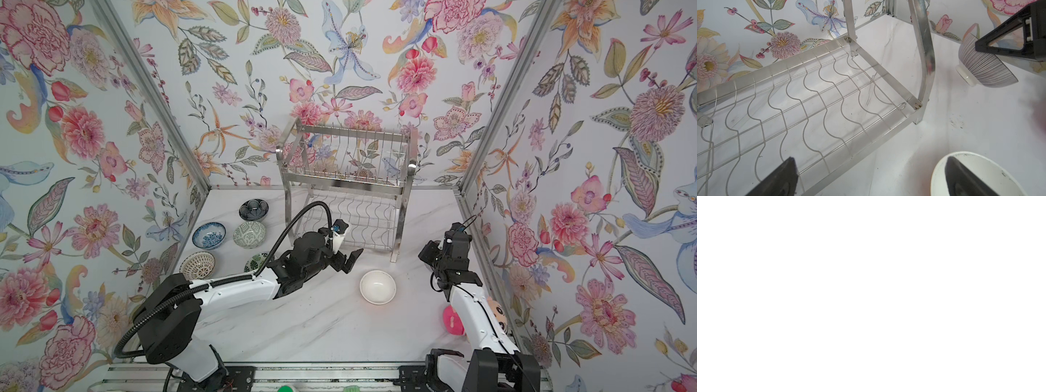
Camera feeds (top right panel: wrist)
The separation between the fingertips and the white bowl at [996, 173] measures 21.9cm.
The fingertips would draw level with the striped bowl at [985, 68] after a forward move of 17.0cm.
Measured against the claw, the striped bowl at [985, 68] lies right.
